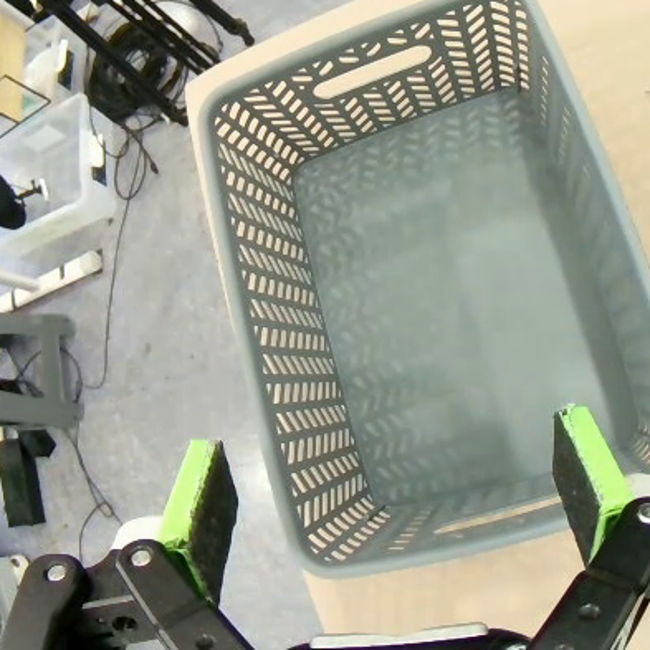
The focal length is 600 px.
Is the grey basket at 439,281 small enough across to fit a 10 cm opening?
No.
